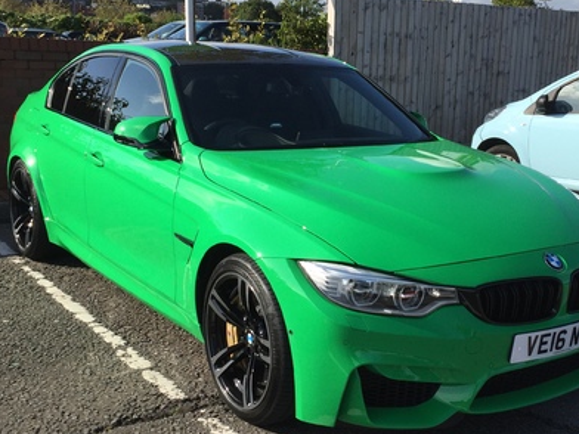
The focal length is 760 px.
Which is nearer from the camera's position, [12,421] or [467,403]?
[467,403]

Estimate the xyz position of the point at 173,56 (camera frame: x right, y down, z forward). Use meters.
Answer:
(-0.65, -0.90, 4.29)

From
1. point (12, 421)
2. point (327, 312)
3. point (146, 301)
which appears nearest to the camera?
point (327, 312)

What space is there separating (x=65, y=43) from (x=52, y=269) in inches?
124

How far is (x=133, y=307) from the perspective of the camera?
4.66 m

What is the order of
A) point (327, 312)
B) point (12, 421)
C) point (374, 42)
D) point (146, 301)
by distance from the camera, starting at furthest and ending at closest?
point (374, 42) > point (146, 301) > point (12, 421) > point (327, 312)

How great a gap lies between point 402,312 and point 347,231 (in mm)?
382

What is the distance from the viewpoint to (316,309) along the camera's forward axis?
9.08ft

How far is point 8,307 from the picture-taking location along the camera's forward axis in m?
4.67

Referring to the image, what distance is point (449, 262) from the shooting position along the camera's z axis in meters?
2.82

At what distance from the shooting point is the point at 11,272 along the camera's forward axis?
5.37 metres

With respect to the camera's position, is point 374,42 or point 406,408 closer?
point 406,408

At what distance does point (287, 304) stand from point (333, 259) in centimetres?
25

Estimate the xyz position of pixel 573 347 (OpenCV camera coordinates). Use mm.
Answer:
(1142, 526, 2999)

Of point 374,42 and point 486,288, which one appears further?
point 374,42

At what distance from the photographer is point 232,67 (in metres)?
4.25

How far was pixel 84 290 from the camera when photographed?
497 centimetres

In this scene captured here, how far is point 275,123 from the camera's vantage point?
405cm

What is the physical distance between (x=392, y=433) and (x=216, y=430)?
73cm

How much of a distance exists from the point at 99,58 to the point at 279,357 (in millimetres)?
2807

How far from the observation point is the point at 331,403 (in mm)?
2817

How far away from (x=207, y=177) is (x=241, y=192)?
274 mm

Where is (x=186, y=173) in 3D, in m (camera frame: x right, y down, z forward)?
(-0.48, -0.21, 3.60)
